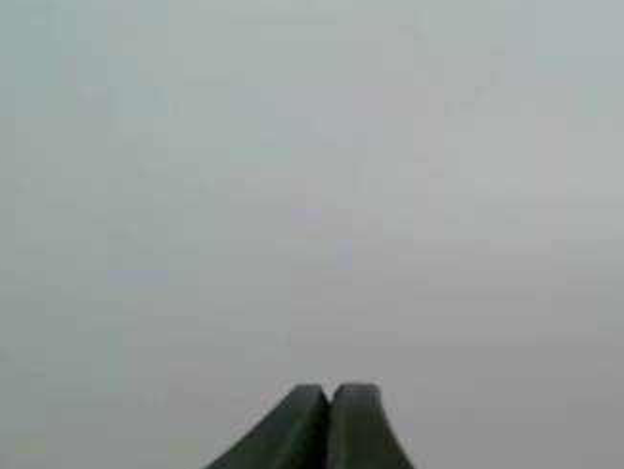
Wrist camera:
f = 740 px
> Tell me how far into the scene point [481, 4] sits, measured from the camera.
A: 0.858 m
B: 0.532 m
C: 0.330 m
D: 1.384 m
B
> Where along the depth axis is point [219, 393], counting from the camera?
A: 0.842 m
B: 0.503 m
B
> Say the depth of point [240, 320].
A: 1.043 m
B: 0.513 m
B
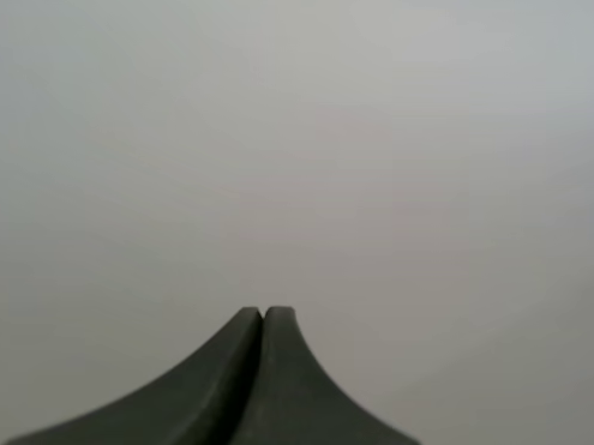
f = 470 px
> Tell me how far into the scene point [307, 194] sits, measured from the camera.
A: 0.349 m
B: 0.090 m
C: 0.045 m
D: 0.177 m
A
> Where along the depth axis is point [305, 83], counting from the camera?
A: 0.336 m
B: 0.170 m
A
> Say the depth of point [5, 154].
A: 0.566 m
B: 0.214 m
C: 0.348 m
C
